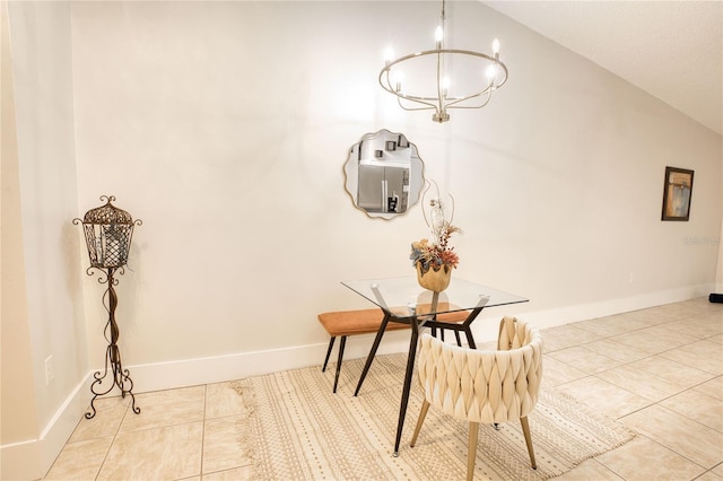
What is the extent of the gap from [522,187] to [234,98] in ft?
8.91

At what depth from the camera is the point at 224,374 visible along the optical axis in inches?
100

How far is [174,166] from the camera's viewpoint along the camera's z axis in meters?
2.34

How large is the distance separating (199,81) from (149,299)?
4.77 feet

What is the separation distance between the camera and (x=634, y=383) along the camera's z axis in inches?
104

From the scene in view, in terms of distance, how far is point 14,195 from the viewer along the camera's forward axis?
1505 millimetres

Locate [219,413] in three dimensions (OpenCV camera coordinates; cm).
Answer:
(-84, 103, 215)

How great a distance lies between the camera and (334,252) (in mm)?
2812

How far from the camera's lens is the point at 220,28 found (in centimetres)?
237

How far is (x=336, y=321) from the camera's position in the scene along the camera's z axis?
2420 millimetres

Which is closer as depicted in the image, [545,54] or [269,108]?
[269,108]

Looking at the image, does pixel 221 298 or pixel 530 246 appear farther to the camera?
pixel 530 246

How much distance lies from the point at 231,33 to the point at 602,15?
10.0ft

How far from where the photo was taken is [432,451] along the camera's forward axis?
1834 millimetres

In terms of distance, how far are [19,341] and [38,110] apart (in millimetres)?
1063

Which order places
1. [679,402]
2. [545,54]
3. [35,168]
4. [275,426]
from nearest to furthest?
1. [35,168]
2. [275,426]
3. [679,402]
4. [545,54]

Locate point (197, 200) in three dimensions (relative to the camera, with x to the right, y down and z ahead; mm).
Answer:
(-1093, -267, 2404)

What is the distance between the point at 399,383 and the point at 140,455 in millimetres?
1560

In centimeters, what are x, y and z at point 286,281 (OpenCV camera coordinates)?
(-56, 31, 268)

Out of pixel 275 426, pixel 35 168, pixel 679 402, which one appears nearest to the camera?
pixel 35 168

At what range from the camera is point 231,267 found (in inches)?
99.1

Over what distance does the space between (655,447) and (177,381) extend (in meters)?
2.86

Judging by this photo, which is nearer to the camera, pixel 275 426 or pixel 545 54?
pixel 275 426
